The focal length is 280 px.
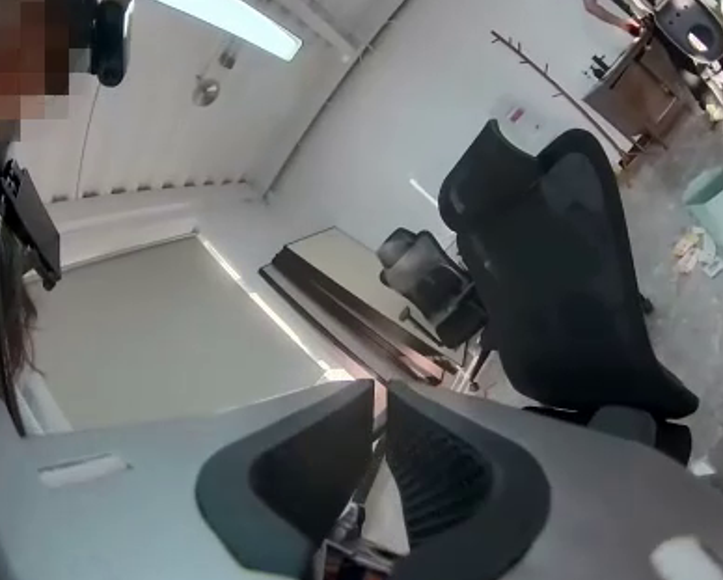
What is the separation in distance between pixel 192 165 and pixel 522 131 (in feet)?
10.24

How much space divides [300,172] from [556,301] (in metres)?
3.18

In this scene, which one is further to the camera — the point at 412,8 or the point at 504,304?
the point at 412,8

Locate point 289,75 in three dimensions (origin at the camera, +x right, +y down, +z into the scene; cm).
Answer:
(-74.3, -203.2, 223.0)

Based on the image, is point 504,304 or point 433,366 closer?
point 504,304

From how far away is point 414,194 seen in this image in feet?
8.95

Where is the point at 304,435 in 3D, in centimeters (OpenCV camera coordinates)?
(-1.8, 4.5, 8.4)

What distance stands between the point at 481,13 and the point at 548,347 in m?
3.05

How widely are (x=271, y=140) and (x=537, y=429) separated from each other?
3.49 meters

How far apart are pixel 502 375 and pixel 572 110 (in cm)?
233.9

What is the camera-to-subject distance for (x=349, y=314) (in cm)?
248.7

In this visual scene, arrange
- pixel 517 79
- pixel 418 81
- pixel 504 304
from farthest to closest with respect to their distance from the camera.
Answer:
pixel 418 81
pixel 517 79
pixel 504 304

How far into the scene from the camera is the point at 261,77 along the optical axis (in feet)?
6.67

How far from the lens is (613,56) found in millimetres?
1423

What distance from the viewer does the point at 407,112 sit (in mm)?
2428

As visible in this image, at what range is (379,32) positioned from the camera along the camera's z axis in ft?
7.20

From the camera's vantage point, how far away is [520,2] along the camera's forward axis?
156.5 cm

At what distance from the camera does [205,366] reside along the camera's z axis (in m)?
2.02

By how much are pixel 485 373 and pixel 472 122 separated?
86.57 inches

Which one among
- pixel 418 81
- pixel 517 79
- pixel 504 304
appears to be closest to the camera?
pixel 504 304

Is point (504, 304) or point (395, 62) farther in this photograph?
point (395, 62)

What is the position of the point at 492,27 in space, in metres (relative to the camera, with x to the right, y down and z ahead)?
(1.199, -2.425, 1.771)

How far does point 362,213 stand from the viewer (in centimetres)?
303.5
